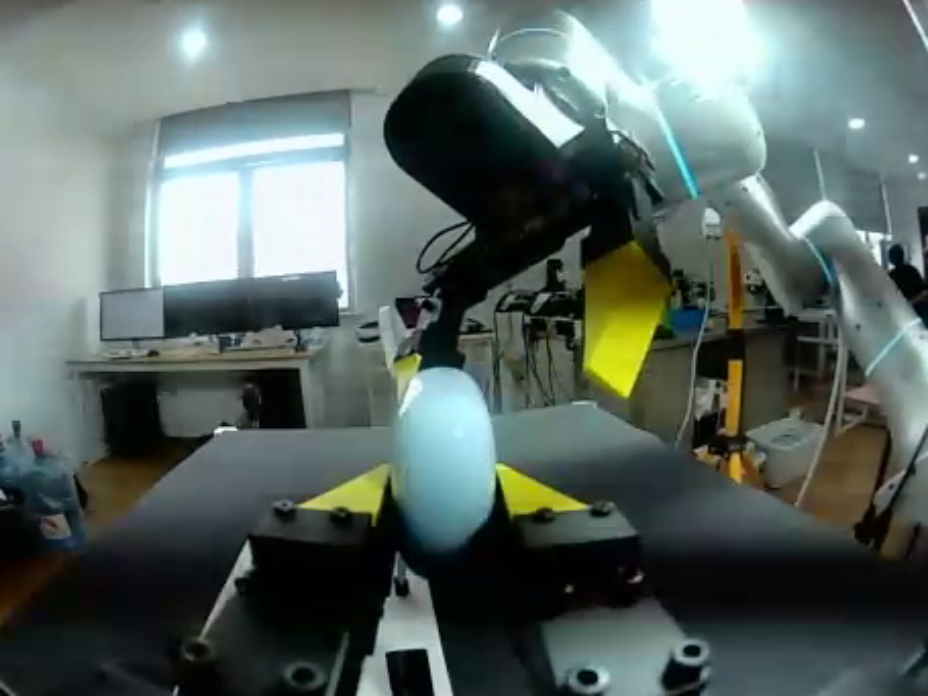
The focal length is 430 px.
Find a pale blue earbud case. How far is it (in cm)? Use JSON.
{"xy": [445, 460], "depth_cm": 10.1}
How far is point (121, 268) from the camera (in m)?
2.561
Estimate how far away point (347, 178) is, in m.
2.837
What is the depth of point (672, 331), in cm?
162.4
